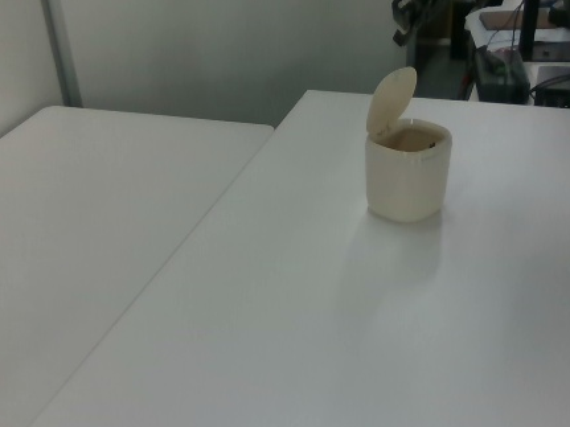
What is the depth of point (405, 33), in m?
1.298
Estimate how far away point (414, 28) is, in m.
1.290
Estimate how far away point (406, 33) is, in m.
1.301
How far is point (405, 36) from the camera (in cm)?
130.6
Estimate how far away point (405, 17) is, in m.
1.235
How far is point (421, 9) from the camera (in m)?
1.247
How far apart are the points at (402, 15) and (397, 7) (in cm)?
1.5
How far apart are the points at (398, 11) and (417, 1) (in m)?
0.030
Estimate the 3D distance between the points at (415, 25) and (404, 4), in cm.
6.8
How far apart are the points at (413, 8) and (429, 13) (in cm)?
3.9
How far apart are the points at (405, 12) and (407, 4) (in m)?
0.013
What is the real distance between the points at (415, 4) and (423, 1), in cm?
1.5
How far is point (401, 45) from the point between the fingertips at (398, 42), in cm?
1.2
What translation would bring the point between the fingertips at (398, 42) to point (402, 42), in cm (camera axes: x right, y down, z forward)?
0.4, 0.4, -1.3
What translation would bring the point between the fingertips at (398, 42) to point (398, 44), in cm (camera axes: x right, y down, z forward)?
-0.2, 0.7, -1.4
